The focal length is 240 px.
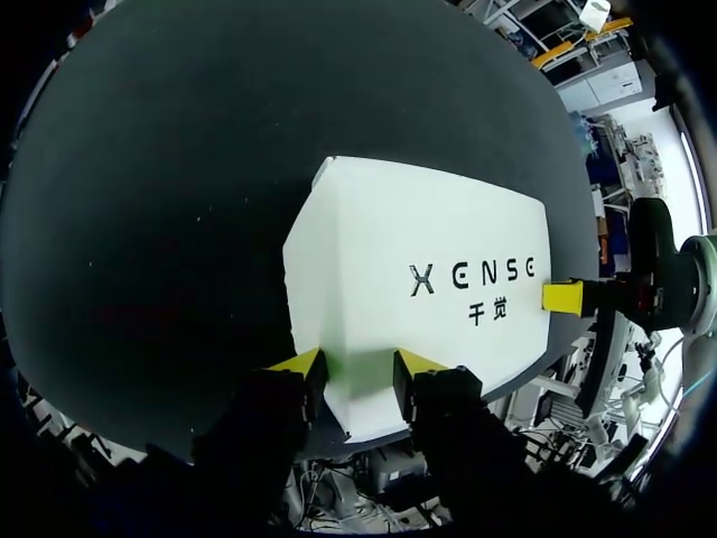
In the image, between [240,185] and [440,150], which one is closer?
[240,185]

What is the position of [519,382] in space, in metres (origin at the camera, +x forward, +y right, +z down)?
(0.213, 0.193, 0.145)

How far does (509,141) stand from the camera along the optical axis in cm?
21.1

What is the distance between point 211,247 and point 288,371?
0.084 m

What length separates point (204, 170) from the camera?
0.113 meters

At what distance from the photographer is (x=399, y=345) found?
0.349 feet

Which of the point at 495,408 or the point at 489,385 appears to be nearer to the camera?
the point at 489,385

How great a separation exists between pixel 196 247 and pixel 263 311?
55 millimetres

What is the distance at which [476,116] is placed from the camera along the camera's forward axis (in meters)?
0.193

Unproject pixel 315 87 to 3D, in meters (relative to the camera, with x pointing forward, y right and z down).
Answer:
(0.137, -0.033, -0.129)

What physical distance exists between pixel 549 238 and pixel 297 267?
301 millimetres

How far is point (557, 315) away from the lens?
245mm

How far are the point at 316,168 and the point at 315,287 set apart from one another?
76 mm

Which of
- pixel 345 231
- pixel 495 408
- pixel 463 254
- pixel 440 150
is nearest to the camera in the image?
pixel 345 231

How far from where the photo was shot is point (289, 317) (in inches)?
5.15

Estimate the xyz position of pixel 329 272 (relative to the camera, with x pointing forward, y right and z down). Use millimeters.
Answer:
(100, -13, 4)

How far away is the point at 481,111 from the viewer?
0.647 ft

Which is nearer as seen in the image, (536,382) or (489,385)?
(489,385)

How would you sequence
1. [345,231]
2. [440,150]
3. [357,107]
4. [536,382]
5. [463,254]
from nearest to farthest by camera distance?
[345,231]
[463,254]
[357,107]
[440,150]
[536,382]

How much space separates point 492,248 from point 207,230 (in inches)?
6.64

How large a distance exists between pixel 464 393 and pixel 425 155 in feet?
0.535

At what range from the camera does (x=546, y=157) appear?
0.250 meters

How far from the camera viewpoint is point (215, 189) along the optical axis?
0.116 m
